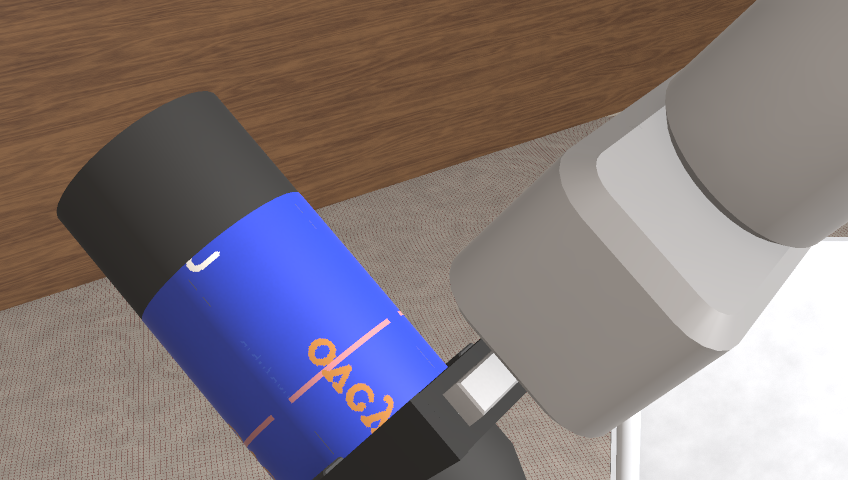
I'd like the distance from the camera to the point at [217, 1]. -> I'd estimate 328 centimetres.
Find the difference in distance from the camera, the point at [419, 225] versus the point at [714, 122]. -> 332 centimetres, approximately.
Where along the depth axis is the point at [561, 73], counting from the camera? -> About 422 centimetres.
The point at [582, 208] — depth? -> About 21 centimetres from the camera.
Is it the point at [650, 203] or the point at [822, 243] that's closer to the camera? -> The point at [650, 203] is the nearer one.
